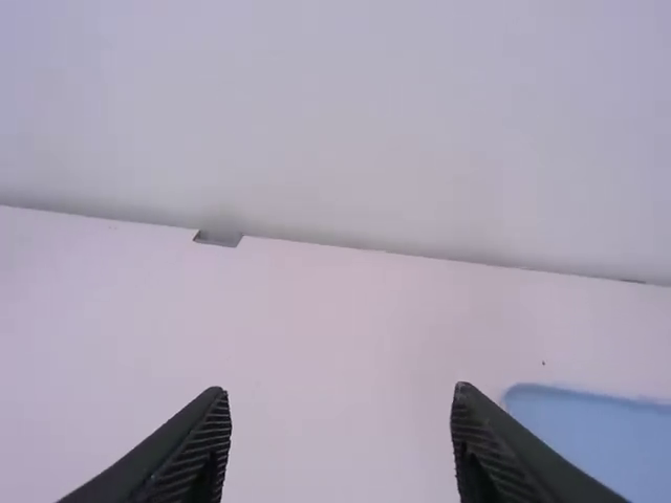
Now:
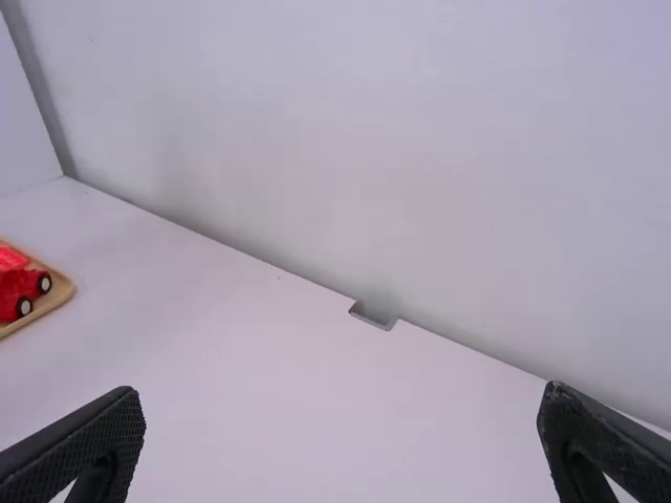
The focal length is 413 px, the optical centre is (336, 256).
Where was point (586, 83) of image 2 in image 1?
out of view
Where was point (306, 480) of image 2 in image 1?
[174, 383]
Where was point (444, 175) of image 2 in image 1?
[244, 78]
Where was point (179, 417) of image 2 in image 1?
[17, 374]
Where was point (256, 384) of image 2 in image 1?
[103, 321]
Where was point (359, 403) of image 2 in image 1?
[215, 309]
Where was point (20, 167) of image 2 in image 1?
out of view
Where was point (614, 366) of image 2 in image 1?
[425, 222]
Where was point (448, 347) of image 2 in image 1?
[292, 246]
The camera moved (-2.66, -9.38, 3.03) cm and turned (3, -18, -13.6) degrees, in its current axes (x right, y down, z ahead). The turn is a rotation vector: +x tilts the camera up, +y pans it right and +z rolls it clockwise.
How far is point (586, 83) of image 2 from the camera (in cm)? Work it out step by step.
Same point in image 1: out of view, so can't triangulate
Depth by eye ≈ 35.6 cm
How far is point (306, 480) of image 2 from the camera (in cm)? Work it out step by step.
Same point in image 1: (174, 383)
Lens distortion: small
With the camera's turn undone = (174, 383) rotated by (-3, 18, 13.6) degrees = (283, 372)
Disparity in y = 372 − 480 = -108 px
Pixels from centre = 372 − 256 = 116 px
Depth = (focal length × move down − pixels from centre × move ahead) ÷ disparity = (413 × (-9.38) − 116 × 3.03) ÷ (-108) = (-3873.94 − 351.48) ÷ (-108) = -4225.42 ÷ (-108) = 39.1 cm
